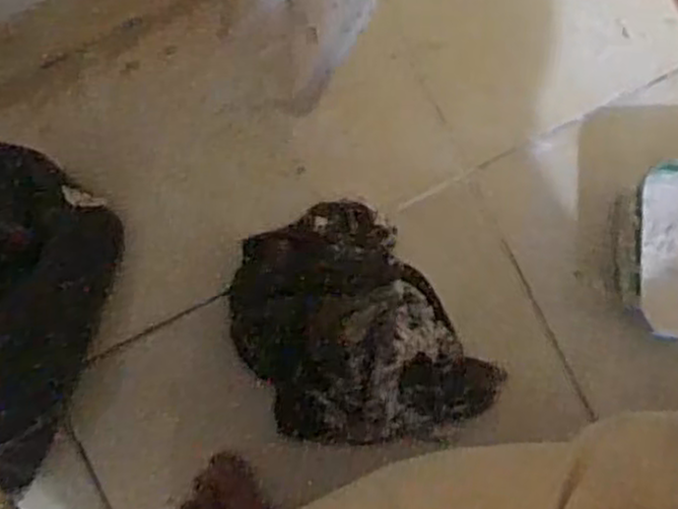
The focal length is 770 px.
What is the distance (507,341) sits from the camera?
0.680 m

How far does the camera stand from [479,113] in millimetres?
684

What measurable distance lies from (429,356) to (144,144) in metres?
0.305

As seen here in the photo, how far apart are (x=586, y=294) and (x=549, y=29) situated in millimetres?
242

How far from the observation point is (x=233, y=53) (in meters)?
0.687

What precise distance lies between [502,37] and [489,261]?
201 mm

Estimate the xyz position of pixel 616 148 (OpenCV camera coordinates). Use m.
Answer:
(0.243, -0.093, 0.666)

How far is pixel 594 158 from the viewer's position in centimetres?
67.2

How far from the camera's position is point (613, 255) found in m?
0.669

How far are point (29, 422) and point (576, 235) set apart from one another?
1.596 ft

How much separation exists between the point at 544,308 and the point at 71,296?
0.406 m

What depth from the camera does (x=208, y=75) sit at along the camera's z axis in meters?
0.688

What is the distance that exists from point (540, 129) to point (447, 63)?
0.102 meters

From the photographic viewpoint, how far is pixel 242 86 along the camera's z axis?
68.8cm

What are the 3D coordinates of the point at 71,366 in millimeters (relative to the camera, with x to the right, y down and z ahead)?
(-224, 94, 661)

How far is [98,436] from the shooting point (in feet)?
2.202

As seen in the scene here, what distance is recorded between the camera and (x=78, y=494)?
0.663 metres

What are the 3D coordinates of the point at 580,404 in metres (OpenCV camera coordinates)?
(0.209, 0.130, 0.659)
